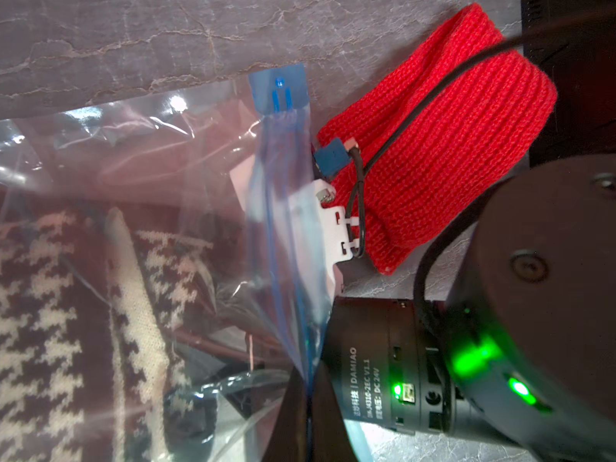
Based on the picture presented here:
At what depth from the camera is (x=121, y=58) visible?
0.707ft

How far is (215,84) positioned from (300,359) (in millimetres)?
221

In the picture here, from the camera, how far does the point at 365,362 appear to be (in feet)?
0.387

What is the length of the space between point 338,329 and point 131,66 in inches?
9.99

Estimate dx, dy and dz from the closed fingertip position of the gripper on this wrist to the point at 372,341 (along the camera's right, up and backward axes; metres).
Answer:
(0.029, 0.001, -0.025)

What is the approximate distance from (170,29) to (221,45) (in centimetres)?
4.4

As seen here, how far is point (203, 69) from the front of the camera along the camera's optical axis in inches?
8.80

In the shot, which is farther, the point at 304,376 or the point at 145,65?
the point at 145,65

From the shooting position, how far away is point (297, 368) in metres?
0.089

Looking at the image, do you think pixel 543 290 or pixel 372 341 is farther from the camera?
pixel 372 341

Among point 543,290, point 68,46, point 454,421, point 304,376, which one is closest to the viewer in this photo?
point 543,290

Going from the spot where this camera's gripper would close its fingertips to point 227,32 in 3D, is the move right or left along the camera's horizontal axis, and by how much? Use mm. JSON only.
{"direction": "left", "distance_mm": 73}

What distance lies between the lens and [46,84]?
0.675 feet

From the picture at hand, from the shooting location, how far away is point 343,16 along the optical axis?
9.68 inches

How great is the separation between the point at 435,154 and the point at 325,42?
0.464 feet

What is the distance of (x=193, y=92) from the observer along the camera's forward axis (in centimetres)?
22.1

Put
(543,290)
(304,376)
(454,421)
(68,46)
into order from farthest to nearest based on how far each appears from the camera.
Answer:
(68,46) > (454,421) > (304,376) > (543,290)

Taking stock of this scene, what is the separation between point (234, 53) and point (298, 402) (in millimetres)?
255

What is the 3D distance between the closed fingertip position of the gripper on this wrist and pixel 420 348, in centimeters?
5.2

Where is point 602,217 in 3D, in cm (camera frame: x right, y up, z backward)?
(7.5, 0.3, -6.4)

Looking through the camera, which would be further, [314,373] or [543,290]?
[314,373]

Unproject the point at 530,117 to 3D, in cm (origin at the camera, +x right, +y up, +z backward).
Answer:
(18.8, 9.0, -21.5)

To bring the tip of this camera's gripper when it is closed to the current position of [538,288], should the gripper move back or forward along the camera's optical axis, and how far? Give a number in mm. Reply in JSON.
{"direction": "back", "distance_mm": 34}

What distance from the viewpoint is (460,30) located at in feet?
0.741

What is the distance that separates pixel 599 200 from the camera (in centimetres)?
6.7

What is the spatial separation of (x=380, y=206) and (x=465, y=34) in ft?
0.537

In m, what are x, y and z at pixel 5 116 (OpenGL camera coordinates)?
(-0.232, 0.083, -0.200)
